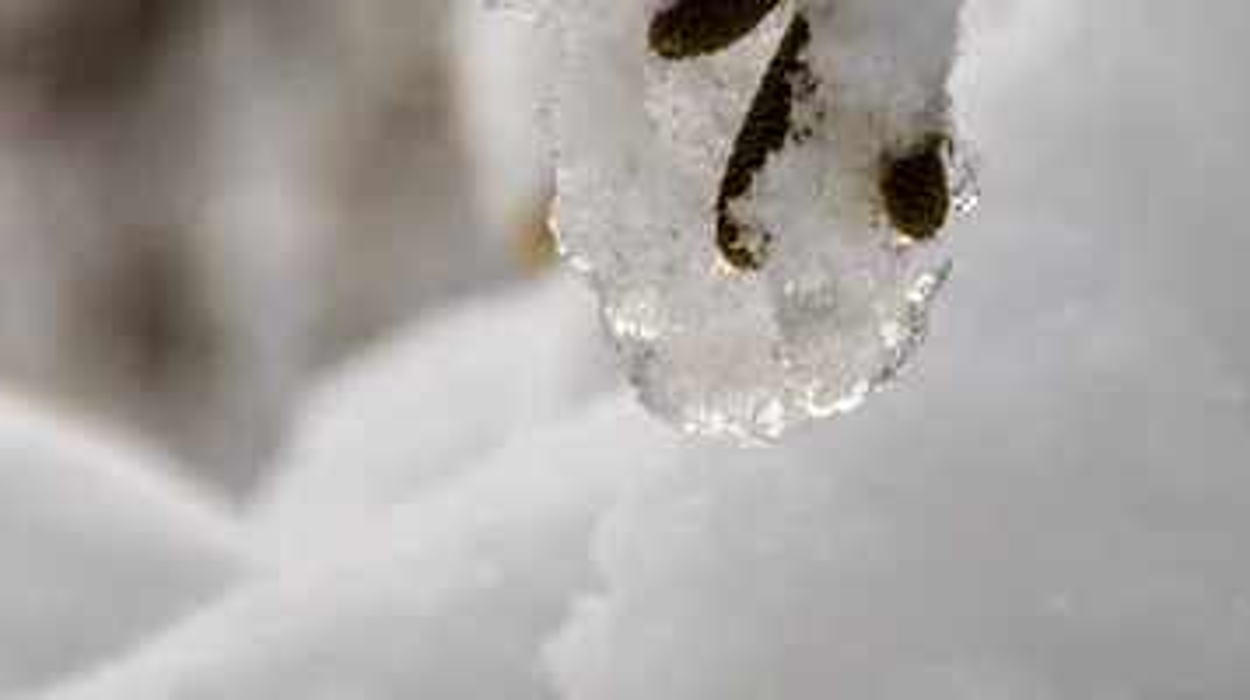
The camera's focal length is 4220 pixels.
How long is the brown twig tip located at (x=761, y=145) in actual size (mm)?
21 millimeters.
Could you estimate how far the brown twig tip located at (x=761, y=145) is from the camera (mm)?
346 millimeters.
